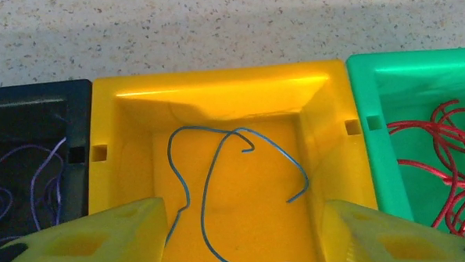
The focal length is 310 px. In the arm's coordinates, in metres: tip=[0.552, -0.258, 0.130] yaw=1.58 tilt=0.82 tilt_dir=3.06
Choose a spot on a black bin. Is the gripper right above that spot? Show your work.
Black bin: pixel (37, 92)
Going straight down, the gripper lands at: (228, 213)
Error right in the picture ≈ -0.090 m
Error up in the picture ≈ 0.051 m
Picture right, in the arm's axes = (cos(yaw), sin(yaw)) = (cos(1.58), sin(1.58)) = (-0.009, 1.000)
Picture up, in the arm's axes = (-sin(yaw), cos(yaw)) = (-1.000, -0.009)
Move = error right × picture right + error up × picture up = -0.090 × (-0.009, 1.000) + 0.051 × (-1.000, -0.009) = (-0.050, -0.090) m
New position = tip + move = (0.552, -0.258) + (-0.050, -0.090) = (0.502, -0.348) m
Distance to move = √((-0.050)² + (-0.090)²) = 0.103 m
Lined up (within 0.02 m)? 0.103 ≥ 0.02, so no
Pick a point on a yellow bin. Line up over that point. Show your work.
Yellow bin: pixel (216, 80)
Going straight down, the gripper lands at: (228, 213)
Error right in the picture ≈ -0.010 m
Error up in the picture ≈ 0.059 m
Picture right, in the arm's axes = (cos(yaw), sin(yaw)) = (cos(1.58), sin(1.58)) = (-0.009, 1.000)
Picture up, in the arm's axes = (-sin(yaw), cos(yaw)) = (-1.000, -0.009)
Move = error right × picture right + error up × picture up = -0.010 × (-0.009, 1.000) + 0.059 × (-1.000, -0.009) = (-0.059, -0.011) m
New position = tip + move = (0.552, -0.258) + (-0.059, -0.011) = (0.493, -0.269) m
Distance to move = √((-0.059)² + (-0.011)²) = 0.060 m
Lined up before moving (within 0.02 m)? 0.060 ≥ 0.02, so no
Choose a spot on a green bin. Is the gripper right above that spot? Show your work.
Green bin: pixel (420, 61)
Going straight down, the gripper lands at: (228, 213)
Error right in the picture ≈ 0.090 m
Error up in the picture ≈ 0.072 m
Picture right, in the arm's axes = (cos(yaw), sin(yaw)) = (cos(1.58), sin(1.58)) = (-0.009, 1.000)
Picture up, in the arm's axes = (-sin(yaw), cos(yaw)) = (-1.000, -0.009)
Move = error right × picture right + error up × picture up = 0.090 × (-0.009, 1.000) + 0.072 × (-1.000, -0.009) = (-0.073, 0.089) m
New position = tip + move = (0.552, -0.258) + (-0.073, 0.089) = (0.479, -0.169) m
Distance to move = √((-0.073)² + 0.089²) = 0.115 m
Lined up (within 0.02 m)? 0.115 ≥ 0.02, so no
